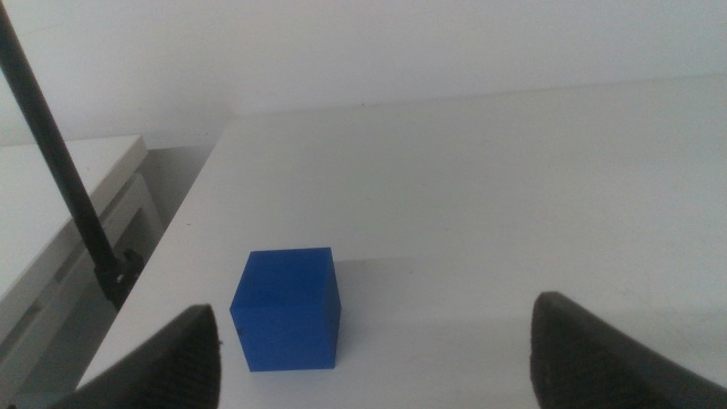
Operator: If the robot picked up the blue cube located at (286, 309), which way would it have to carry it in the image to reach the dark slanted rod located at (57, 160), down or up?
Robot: up
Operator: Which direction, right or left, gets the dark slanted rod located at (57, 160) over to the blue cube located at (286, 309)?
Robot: right
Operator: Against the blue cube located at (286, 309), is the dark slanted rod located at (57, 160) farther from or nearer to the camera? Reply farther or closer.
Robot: farther
